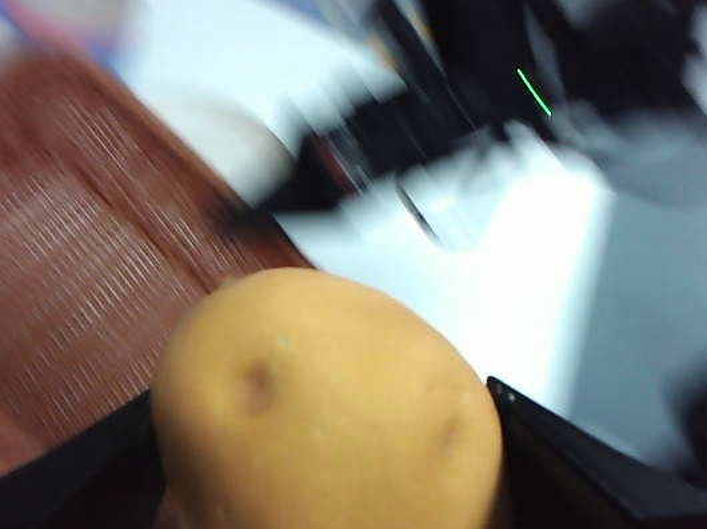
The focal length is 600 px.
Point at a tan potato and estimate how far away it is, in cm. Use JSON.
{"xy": [330, 435], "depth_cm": 8.7}
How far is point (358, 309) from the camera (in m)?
0.102
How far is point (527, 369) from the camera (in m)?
0.577
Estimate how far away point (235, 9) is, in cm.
96.7
